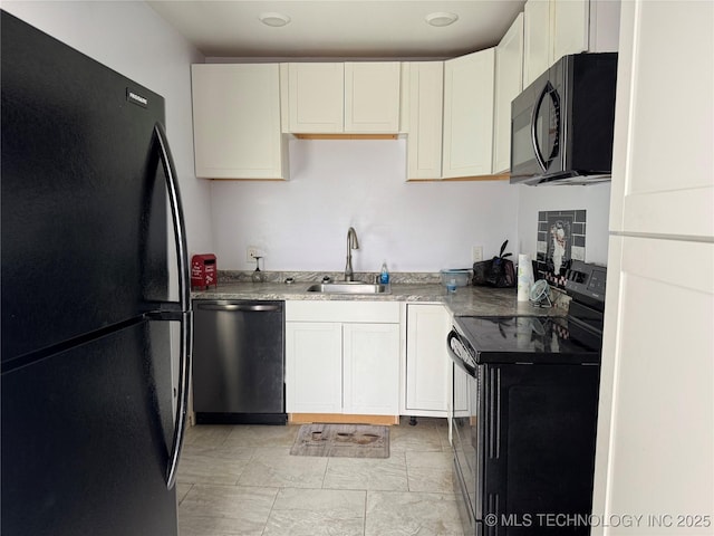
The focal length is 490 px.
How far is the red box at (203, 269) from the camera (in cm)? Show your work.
Opposite edges: (203, 253), (203, 289)
True span ≈ 22.2 cm
Span in pixels = 289 - 253 = 36 px
Depth = focal length · true span / span in pixels = 490 · 22.2 / 36 = 302.2 cm
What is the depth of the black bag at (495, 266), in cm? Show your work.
Opposite edges: (506, 239), (506, 287)
True span ≈ 31.6 cm
Span in pixels = 287 - 239 = 48 px
Depth = focal length · true span / span in pixels = 490 · 31.6 / 48 = 322.6 cm
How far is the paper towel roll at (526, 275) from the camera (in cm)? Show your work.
Opposite edges: (525, 254), (525, 302)
True span ≈ 25.6 cm
Span in pixels = 302 - 254 = 48 px
Depth = focal length · true span / span in pixels = 490 · 25.6 / 48 = 261.3 cm
